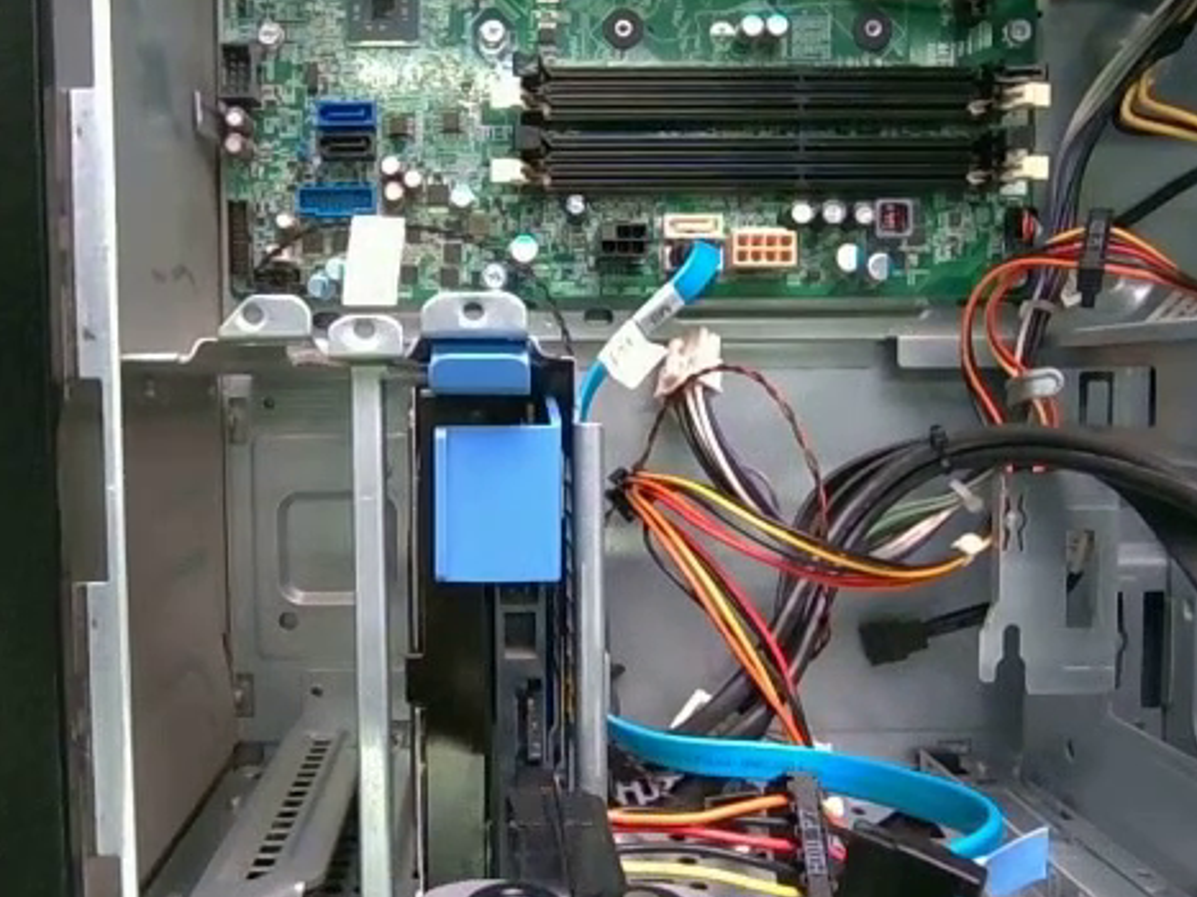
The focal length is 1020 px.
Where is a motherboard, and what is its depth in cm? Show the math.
Pixel: (583, 44)
Edge pixels: (224, 58), (1034, 58)
Apparent size = 1034 - 224 = 810 px
Physical size ≈ 24.2 cm
Depth = focal length · physical size / apparent size = 1020 · 24.2 / 810 = 30.5 cm
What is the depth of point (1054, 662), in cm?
27.1
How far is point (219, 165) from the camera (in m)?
0.303
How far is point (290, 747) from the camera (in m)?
0.303
